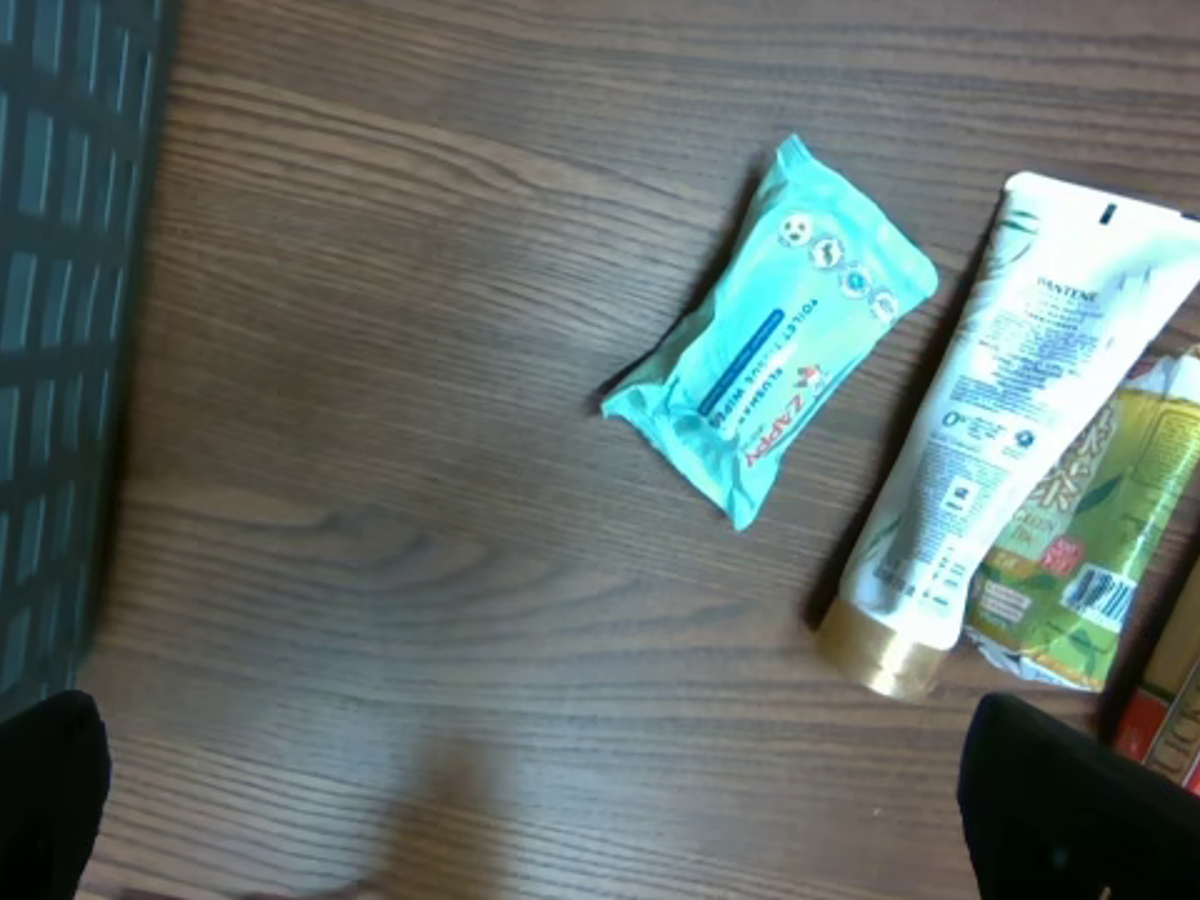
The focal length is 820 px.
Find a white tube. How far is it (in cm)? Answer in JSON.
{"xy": [1018, 398], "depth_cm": 30.1}
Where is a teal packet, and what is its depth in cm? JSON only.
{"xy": [773, 331], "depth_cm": 30.4}
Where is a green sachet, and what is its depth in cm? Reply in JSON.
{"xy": [1106, 523], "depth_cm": 30.0}
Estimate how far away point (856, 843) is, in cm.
37.3
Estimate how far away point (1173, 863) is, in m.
0.062
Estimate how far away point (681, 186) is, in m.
0.329
